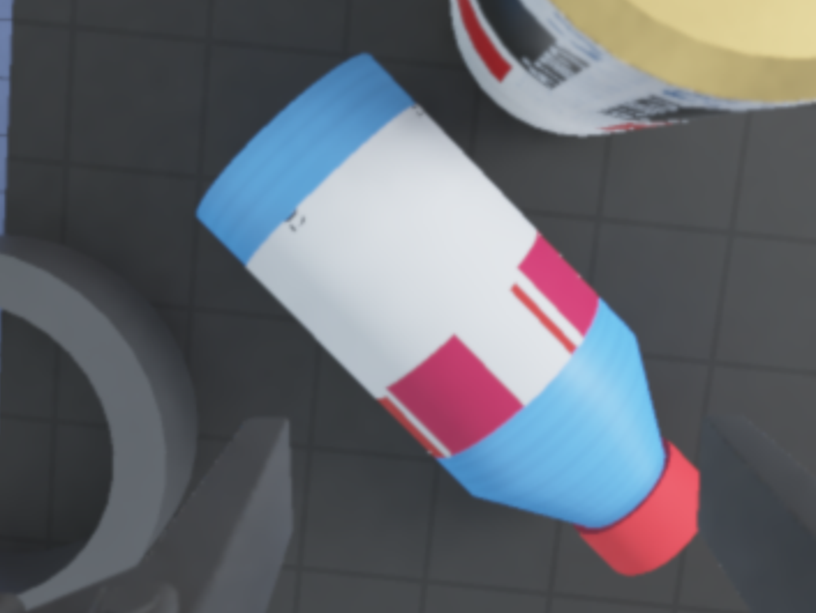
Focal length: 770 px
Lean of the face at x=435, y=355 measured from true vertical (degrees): 78
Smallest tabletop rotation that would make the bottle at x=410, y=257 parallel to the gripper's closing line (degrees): 47
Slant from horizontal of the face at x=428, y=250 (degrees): 18
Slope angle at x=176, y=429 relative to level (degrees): 90
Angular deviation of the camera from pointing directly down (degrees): 11
